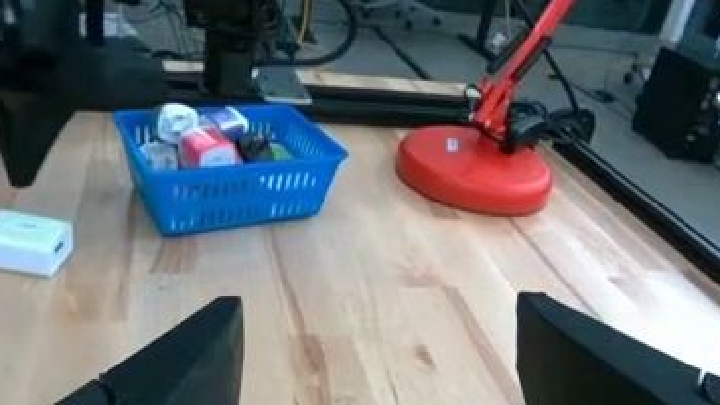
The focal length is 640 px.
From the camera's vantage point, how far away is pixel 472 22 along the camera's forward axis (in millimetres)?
4903

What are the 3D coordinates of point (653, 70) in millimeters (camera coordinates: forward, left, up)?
(3488, -1553, 699)

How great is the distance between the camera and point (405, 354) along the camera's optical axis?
15.02 inches

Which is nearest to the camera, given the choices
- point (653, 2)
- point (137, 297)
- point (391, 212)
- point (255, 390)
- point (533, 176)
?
point (255, 390)

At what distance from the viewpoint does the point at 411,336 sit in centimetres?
39.8

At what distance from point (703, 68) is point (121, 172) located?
3.317m

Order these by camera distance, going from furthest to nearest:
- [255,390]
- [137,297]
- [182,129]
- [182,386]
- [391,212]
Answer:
[391,212]
[182,129]
[137,297]
[255,390]
[182,386]

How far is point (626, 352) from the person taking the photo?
0.082 meters

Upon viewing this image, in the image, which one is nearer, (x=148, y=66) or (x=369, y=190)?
(x=148, y=66)

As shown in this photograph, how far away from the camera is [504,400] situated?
0.362 metres

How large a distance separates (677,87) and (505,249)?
325.6 cm

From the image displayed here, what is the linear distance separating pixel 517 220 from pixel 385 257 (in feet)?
0.494

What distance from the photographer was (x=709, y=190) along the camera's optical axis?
9.836ft

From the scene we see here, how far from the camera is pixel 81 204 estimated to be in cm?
46.8

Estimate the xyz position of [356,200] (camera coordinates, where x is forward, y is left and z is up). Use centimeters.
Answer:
(54.9, 0.4, 0.2)

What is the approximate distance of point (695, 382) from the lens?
74 millimetres

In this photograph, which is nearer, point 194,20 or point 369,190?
point 369,190

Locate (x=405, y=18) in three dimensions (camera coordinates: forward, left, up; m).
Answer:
(4.823, -0.329, 1.357)

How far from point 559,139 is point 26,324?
1.895ft

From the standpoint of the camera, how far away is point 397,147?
26.49 inches

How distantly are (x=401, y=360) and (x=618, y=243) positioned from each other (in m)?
0.273

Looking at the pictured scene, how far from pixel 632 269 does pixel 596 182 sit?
0.171 meters
